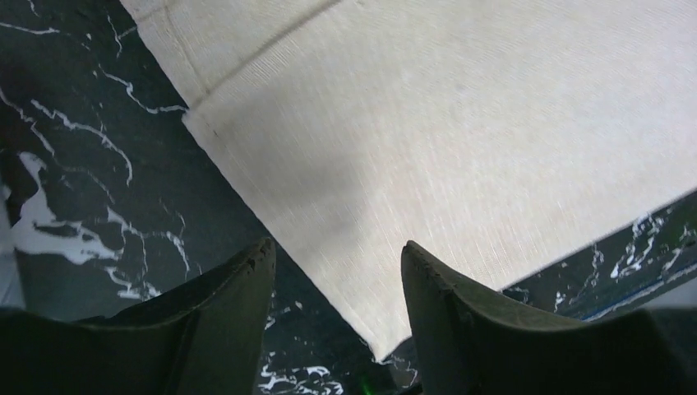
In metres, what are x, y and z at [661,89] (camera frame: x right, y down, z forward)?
(0.184, -0.064, 0.202)

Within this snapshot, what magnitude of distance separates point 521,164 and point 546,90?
46mm

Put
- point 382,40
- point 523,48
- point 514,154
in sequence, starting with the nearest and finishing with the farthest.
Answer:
point 382,40
point 523,48
point 514,154

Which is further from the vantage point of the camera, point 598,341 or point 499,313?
point 499,313

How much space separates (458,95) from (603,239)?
240 millimetres

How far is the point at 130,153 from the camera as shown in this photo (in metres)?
0.133

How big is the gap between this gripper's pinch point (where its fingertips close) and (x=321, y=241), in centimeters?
4.8

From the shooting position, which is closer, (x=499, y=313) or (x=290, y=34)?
(x=499, y=313)

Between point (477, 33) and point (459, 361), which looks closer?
point (459, 361)

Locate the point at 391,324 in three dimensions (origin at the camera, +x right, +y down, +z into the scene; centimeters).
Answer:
(3.5, 8.6, 24.8)

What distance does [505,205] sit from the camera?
0.746 feet

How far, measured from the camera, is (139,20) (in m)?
0.107

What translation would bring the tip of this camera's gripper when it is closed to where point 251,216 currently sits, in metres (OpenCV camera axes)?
(-0.041, -0.010, 0.021)

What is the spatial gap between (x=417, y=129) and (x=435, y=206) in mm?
57

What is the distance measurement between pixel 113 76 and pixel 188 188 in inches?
1.98

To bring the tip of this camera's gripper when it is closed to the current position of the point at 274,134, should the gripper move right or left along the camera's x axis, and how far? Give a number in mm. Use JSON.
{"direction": "left", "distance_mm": 25}

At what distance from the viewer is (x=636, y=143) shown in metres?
0.229

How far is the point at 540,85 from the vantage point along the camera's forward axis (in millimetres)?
173

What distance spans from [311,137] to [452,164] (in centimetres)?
8.1

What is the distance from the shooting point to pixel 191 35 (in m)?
0.114

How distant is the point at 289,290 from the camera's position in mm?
216

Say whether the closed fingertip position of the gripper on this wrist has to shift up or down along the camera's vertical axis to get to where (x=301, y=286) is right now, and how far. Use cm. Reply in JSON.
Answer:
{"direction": "down", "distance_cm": 3.5}

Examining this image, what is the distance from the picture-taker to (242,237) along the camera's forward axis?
17.7 cm

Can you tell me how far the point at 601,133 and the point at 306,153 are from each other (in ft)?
0.596

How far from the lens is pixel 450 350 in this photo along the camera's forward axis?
8.2 centimetres

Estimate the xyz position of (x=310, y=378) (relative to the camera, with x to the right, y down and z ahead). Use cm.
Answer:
(-2.7, 15.0, 30.0)

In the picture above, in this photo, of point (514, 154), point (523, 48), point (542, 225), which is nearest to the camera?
point (523, 48)
